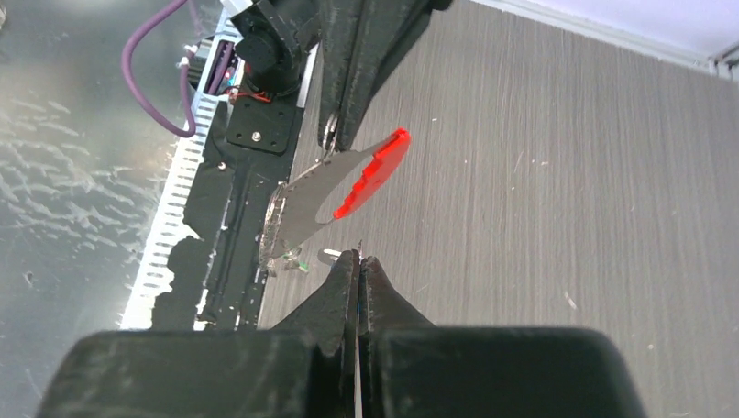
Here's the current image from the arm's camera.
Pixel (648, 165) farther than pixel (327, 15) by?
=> 450 millimeters.
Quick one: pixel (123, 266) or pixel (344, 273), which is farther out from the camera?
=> Pixel (123, 266).
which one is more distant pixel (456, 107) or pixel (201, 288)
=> Pixel (456, 107).
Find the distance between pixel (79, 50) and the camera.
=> 450 millimeters.
